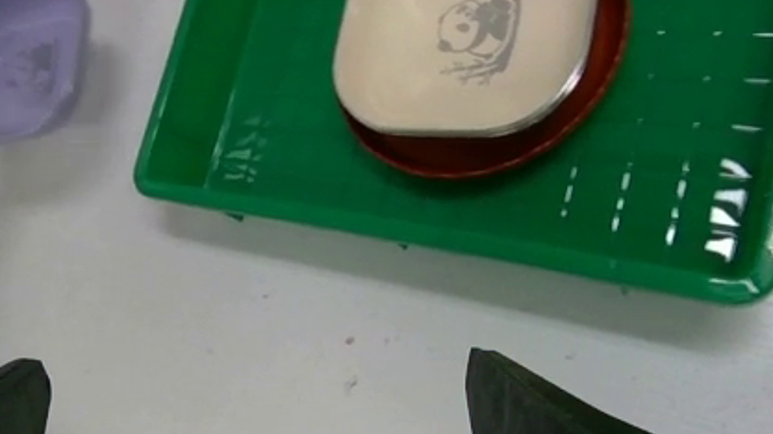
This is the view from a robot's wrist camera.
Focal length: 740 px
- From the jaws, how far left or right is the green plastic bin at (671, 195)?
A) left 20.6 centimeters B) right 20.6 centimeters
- B)
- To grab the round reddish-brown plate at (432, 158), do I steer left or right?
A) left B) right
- B)
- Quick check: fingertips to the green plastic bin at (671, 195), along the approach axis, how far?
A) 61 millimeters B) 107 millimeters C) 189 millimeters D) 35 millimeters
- C)
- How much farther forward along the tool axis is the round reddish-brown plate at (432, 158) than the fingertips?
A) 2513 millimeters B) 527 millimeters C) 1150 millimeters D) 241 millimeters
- D)
